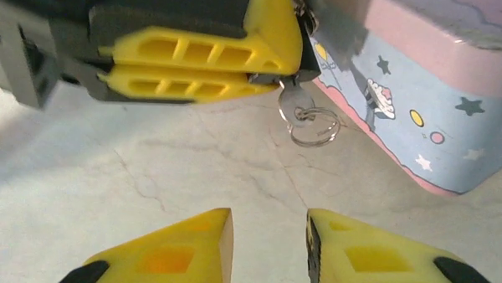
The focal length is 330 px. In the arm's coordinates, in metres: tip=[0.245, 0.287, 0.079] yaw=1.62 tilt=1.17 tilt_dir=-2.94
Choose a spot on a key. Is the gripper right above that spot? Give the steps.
Key: at (293, 99)
Where the gripper would land: (321, 275)
Offset right in the picture ~ 0.008 m (measured parallel to the ground, though from here the point appears left of the landing spot)
Offset up in the picture ~ 0.050 m
Picture right, in the arm's axes = (cos(yaw), sin(yaw)) = (cos(1.62), sin(1.62)) = (-0.049, 0.999)
Picture up, in the arm's axes = (-sin(yaw), cos(yaw)) = (-0.999, -0.049)
Move = offset right * picture right + offset up * picture up = 0.008 * (-0.049, 0.999) + 0.050 * (-0.999, -0.049) = (-0.050, 0.006) m
New position = tip + move = (0.245, 0.287) + (-0.050, 0.006) = (0.195, 0.293) m
Distance to move = sqrt((-0.050)**2 + 0.006**2) = 0.050 m
Lined up (within 0.02 m)? 0.050 >= 0.02, so no
